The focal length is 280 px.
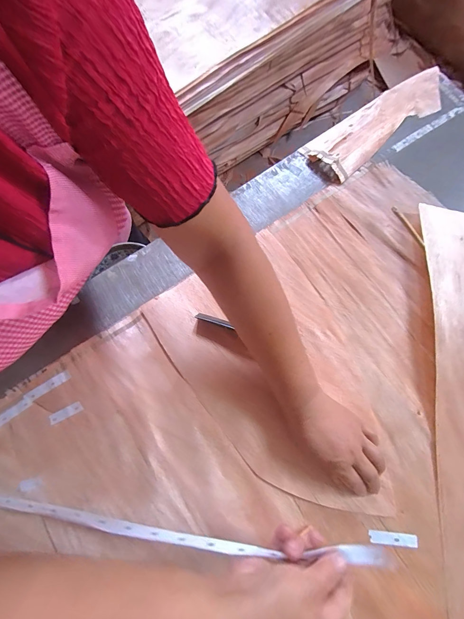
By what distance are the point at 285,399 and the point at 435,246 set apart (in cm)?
31.1

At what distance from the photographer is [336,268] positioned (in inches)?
16.34

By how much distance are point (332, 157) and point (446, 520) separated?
1.717 feet

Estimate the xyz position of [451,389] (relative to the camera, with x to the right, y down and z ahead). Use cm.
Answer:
(28.7, 10.5, 36.4)

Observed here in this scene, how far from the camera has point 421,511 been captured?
340mm

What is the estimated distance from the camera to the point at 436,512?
1.114 ft

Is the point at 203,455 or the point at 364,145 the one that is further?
the point at 364,145

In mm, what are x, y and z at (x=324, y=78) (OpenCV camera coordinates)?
(425, -1066, 1280)

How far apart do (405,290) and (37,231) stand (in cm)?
44.5

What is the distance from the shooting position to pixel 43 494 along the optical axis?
0.352 metres

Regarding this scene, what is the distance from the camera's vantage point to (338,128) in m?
0.485

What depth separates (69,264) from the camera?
22.0 centimetres

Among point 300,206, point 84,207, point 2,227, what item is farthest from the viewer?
point 300,206

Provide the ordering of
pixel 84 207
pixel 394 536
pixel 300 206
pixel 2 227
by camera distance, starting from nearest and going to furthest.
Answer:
pixel 2 227 → pixel 84 207 → pixel 394 536 → pixel 300 206

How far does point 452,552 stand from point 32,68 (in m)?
0.573

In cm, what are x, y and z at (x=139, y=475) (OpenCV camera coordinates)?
(-11.7, 21.1, 35.4)

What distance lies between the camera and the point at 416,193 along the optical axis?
1.461ft

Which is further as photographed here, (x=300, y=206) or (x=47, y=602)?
(x=300, y=206)

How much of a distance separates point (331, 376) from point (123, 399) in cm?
28.4

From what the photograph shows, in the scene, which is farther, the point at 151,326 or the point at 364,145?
the point at 364,145

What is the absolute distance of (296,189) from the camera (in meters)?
0.459

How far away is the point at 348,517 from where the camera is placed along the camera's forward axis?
34.0 cm

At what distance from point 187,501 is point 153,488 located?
0.046 m
